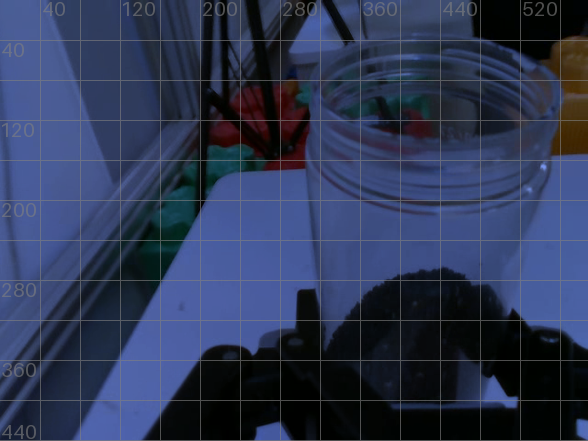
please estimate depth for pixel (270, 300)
59.1 cm

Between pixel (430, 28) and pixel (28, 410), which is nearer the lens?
pixel (28, 410)

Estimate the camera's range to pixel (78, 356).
83.7 cm

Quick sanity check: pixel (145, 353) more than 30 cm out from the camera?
yes

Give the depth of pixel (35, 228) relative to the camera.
74.3 cm

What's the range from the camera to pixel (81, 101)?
85.1 cm

